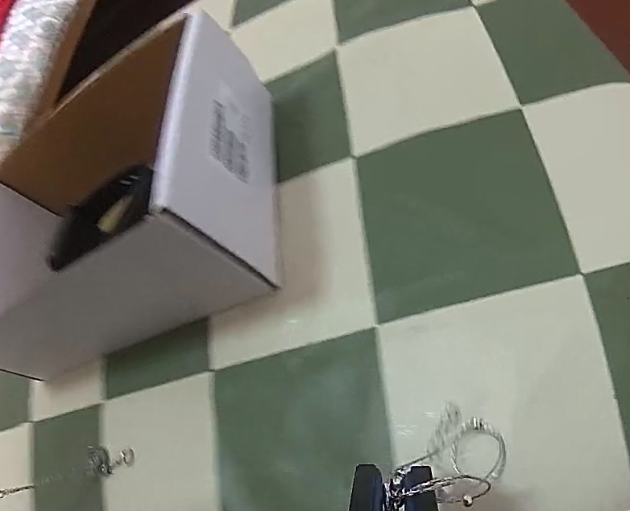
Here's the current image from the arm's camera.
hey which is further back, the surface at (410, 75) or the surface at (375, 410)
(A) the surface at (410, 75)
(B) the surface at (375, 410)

A

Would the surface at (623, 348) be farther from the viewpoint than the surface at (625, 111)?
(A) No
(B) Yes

A

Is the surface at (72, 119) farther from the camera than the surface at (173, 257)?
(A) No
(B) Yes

B

